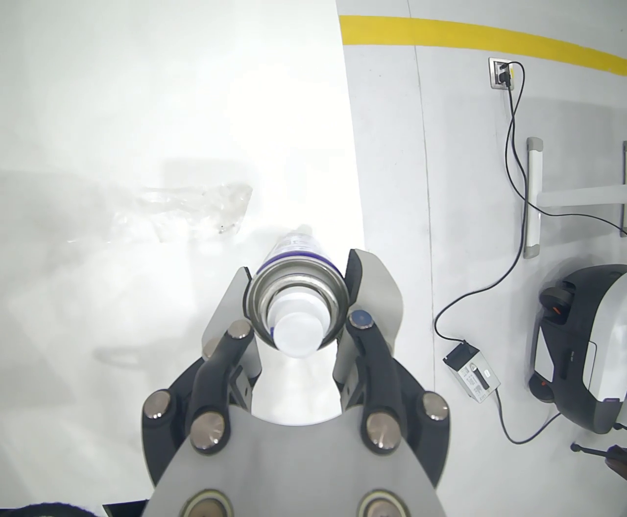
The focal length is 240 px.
Depth-wise, the table near (x=148, y=97) or point (x=552, y=267): which comes first?
=> The table near (x=148, y=97).
camera to point (x=464, y=476) longer than camera to point (x=287, y=71)? True or false?
=> True.
Tell me the distance between the camera and point (x=91, y=321). Roughly is fine.
=> Approx. 18 cm.
